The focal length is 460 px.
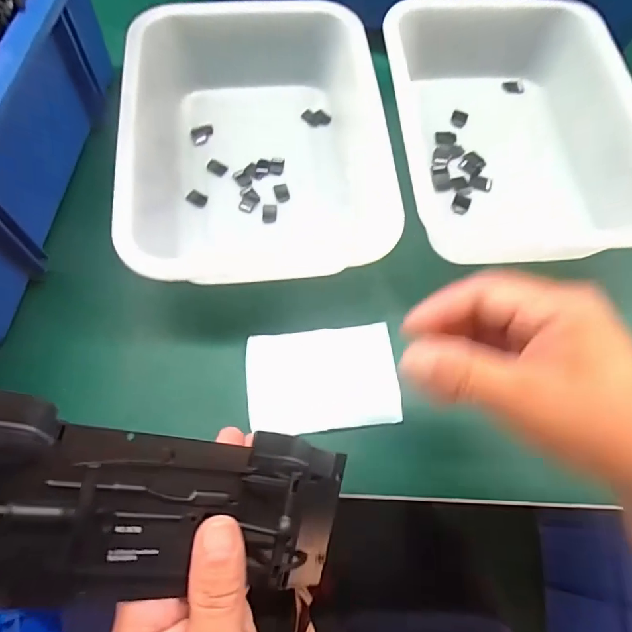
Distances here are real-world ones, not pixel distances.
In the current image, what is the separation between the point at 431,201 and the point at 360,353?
14.9 centimetres

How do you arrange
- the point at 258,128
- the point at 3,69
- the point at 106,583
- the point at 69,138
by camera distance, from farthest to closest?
1. the point at 258,128
2. the point at 69,138
3. the point at 3,69
4. the point at 106,583

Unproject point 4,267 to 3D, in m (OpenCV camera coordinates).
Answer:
(-0.207, -0.032, 0.306)

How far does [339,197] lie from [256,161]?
0.255 ft

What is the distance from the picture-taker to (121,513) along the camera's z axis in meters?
0.187

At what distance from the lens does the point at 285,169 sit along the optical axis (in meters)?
0.386

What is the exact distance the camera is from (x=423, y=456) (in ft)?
0.989

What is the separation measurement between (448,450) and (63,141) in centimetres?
35.7

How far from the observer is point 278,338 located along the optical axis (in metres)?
0.322

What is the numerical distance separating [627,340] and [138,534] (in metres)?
0.218

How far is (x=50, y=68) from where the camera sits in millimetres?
314

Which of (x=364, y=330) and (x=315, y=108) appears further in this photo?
(x=315, y=108)

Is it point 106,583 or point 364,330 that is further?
point 364,330

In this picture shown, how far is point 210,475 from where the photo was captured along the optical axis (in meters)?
0.213

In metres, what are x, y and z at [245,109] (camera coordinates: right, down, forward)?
(-0.062, -0.182, 0.404)

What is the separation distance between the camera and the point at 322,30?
39.1 centimetres

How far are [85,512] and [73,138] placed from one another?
300mm

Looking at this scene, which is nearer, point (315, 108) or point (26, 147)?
point (26, 147)

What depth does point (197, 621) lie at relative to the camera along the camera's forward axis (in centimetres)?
19.0

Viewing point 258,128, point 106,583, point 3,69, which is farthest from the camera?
point 258,128

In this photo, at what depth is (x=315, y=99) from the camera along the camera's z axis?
1.354ft

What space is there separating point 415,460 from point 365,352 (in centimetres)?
7.9

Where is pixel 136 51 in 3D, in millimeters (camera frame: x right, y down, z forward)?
(-138, -203, 352)
